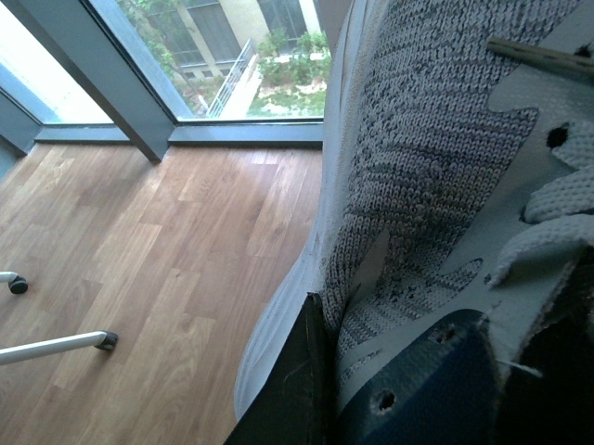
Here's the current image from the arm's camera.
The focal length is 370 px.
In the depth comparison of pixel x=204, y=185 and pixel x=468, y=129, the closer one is pixel x=468, y=129.
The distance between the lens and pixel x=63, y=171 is 1491mm.
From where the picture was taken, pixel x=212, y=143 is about 1276mm away.
